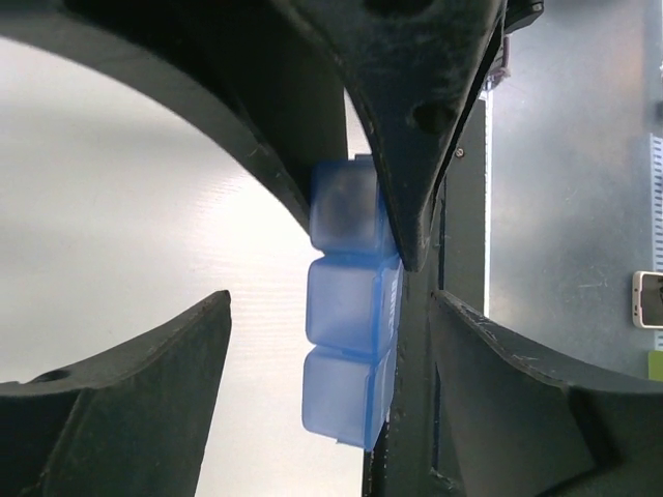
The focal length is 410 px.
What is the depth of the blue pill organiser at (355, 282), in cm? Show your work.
Physical size ≈ 8.5 cm
Opposite edges: (347, 443), (360, 156)
Apparent size = sqrt((360 - 347)^2 + (443 - 156)^2) = 287 px
Distance from the camera = focal length * physical size / apparent size = 410 * 8.5 / 287 = 12.1 cm
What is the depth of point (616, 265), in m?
0.563
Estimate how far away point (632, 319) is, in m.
0.572
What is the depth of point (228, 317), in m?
0.147
